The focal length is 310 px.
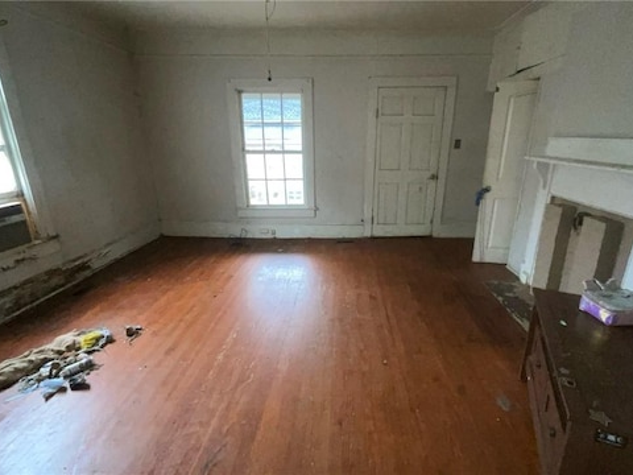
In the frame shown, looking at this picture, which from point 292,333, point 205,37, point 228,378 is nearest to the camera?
point 228,378

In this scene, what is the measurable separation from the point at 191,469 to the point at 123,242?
338 centimetres

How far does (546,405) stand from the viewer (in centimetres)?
131

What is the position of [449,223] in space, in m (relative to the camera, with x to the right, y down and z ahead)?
(1.95, -0.20, 4.47)

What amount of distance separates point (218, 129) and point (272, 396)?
3.62 m

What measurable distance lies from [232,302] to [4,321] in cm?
176

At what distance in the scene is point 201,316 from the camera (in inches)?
108

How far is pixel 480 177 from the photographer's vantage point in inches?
167

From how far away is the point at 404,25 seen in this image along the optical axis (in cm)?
362

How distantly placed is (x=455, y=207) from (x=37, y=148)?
4.74 m

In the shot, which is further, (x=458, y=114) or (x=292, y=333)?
(x=458, y=114)

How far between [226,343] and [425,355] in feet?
4.72

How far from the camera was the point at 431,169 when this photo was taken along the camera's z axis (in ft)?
14.0

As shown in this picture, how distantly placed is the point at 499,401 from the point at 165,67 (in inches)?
195

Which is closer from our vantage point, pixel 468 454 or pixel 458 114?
pixel 468 454

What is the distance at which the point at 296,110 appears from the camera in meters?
4.24

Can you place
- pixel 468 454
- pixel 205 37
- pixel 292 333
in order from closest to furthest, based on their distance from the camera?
pixel 468 454, pixel 292 333, pixel 205 37

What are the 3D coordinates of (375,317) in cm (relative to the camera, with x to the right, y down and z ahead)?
(51, 68, 264)

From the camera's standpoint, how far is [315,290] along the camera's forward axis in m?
3.11

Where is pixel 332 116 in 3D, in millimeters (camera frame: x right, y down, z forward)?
(237, -1613, 4188)

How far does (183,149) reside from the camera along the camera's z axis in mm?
4499

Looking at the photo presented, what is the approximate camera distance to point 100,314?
2.80 metres

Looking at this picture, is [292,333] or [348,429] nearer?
[348,429]
